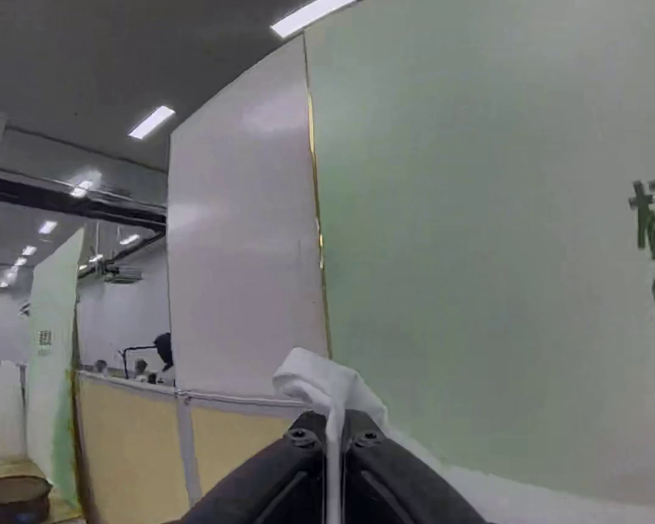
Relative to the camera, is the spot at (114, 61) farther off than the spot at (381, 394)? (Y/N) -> Y.
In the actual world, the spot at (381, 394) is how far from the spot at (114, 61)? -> Approximately 17.9 feet.
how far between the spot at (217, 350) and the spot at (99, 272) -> Approximately 25.8 feet.
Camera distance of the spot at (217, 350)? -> Approximately 2.1 feet.
